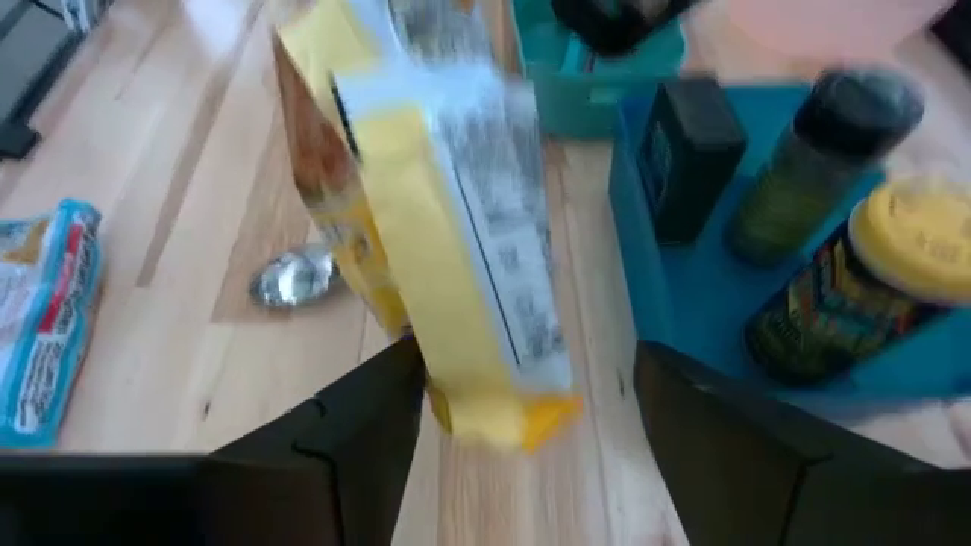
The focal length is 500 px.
Measuring x from the photo's centre, increasing to the left, is the snack bag at (49, 243)'s horizontal error positive or negative?
Answer: positive
A card covers exactly one half of the image, right or left. Which half must it be if the snack bag at (49, 243) is hidden?
Answer: left
With columns numbered from the left edge, is the column shift that would bring the blue tray at (695, 288) to the centre negative or positive?
Answer: negative
